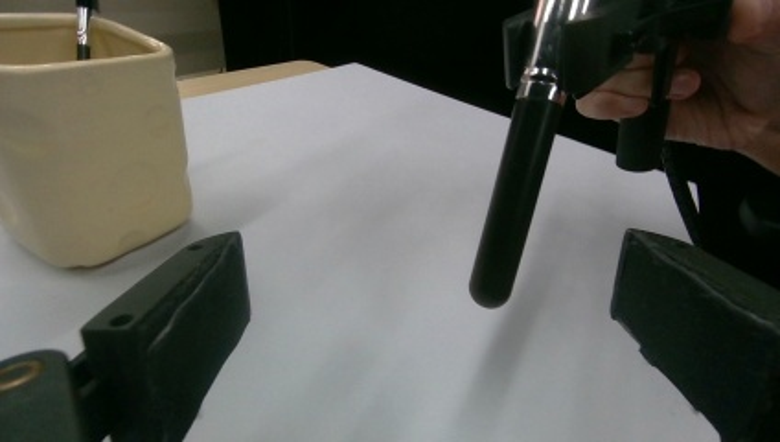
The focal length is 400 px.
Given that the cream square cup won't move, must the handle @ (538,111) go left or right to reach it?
Left.

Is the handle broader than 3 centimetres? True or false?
False.

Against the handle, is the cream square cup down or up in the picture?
Down.

